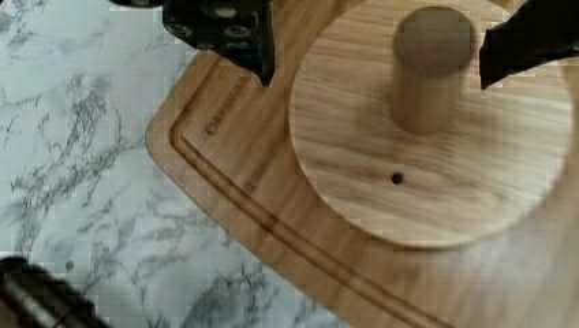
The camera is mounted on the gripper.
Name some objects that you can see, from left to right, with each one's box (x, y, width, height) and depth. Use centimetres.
black cylindrical object: [0, 257, 108, 71]; 18.5 cm
wooden cutting board: [146, 0, 433, 328]; 26.7 cm
round wooden lid: [290, 0, 284, 247]; 20.9 cm

